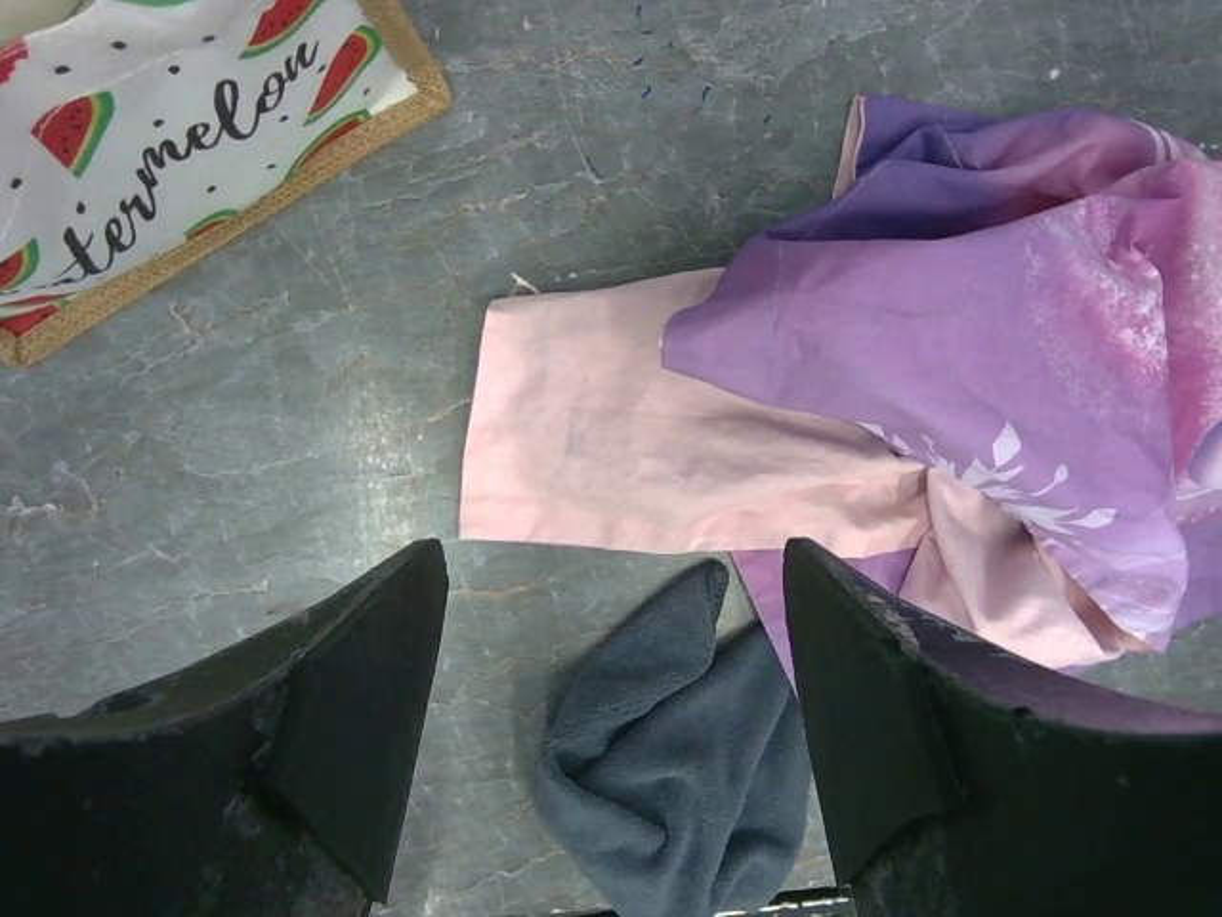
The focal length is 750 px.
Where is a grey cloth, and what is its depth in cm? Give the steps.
Location: (673, 784)
Edge pixels: (596, 648), (783, 882)
Span in the image = √((783 - 596)² + (882 - 648)²) = 300 px
True span ≈ 15.1 cm
Distance = focal length × true span / span in the image = 750 × 15.1 / 300 = 37.8 cm
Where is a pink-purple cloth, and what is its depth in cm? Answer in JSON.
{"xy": [999, 304], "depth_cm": 29.1}
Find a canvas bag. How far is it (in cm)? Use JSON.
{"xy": [163, 123], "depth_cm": 23.1}
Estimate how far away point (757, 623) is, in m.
0.385
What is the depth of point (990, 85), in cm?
36.4
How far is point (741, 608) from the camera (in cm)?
38.4
